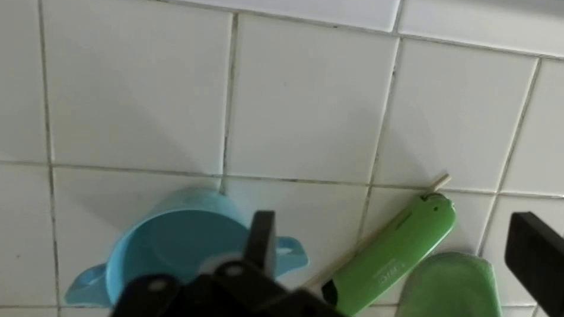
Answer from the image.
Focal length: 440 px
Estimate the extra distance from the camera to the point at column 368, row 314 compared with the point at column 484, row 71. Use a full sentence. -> The camera's distance to the point at column 368, row 314 is greater than its distance to the point at column 484, row 71 by 6.2 centimeters.
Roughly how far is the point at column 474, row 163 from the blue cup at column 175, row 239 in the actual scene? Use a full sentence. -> In the real scene, the point at column 474, row 163 and the blue cup at column 175, row 239 are separated by 23.3 centimeters, point to point.
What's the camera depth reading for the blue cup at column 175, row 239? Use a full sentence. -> The camera sees the blue cup at column 175, row 239 at a depth of 31.4 centimeters.
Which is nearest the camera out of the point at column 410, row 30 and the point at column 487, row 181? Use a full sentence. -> In the depth comparison of the point at column 410, row 30 and the point at column 487, row 181, the closer one is the point at column 410, row 30.
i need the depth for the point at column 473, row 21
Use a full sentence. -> The distance between the lens and the point at column 473, row 21 is 29.3 centimeters.
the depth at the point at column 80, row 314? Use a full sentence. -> Along the camera's viewing axis, the point at column 80, row 314 is 32.9 centimeters out.
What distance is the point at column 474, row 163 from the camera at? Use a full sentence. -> Relative to the camera, the point at column 474, row 163 sits at a depth of 33.1 centimeters.
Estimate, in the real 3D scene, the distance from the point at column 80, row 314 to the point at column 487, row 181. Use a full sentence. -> The distance from the point at column 80, row 314 to the point at column 487, row 181 is 32.8 centimeters.
